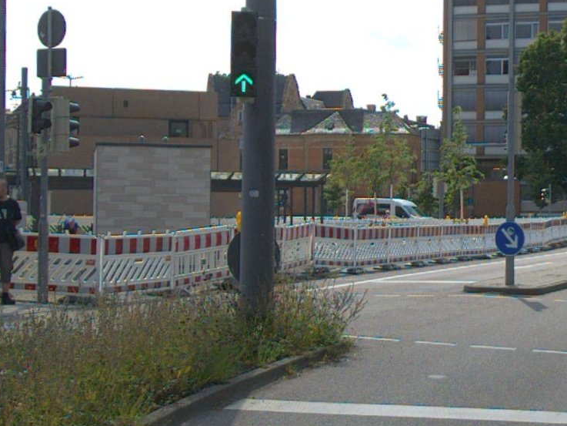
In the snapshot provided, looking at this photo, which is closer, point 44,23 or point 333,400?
point 333,400

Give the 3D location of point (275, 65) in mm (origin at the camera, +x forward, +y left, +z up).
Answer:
(12613, 74, 1420)

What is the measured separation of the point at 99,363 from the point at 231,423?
1018mm

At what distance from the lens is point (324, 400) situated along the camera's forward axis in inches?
380

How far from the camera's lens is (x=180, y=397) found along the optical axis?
8832 millimetres

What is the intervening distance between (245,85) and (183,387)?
4.01 meters

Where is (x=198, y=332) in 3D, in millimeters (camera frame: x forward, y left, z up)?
(9634, 636, -865)

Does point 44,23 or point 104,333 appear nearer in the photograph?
point 104,333

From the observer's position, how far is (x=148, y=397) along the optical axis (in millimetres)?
8338

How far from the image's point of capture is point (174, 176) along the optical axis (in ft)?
101

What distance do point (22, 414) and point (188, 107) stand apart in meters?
62.4

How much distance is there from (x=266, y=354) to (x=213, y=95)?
192ft

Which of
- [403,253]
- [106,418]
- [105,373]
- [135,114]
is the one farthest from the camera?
[135,114]

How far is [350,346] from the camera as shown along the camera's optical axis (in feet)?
41.9

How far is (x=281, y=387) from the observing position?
10311mm

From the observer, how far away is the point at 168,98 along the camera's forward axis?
225ft

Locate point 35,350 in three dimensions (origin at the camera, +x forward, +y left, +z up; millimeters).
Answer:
(8762, 1673, -891)

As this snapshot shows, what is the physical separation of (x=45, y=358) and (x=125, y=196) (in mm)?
22970

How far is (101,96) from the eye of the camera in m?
68.1

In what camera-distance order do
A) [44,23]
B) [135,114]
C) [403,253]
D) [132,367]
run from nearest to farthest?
[132,367], [44,23], [403,253], [135,114]

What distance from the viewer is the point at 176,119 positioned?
226 feet

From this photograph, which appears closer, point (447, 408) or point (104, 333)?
point (104, 333)

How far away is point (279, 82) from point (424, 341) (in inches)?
131
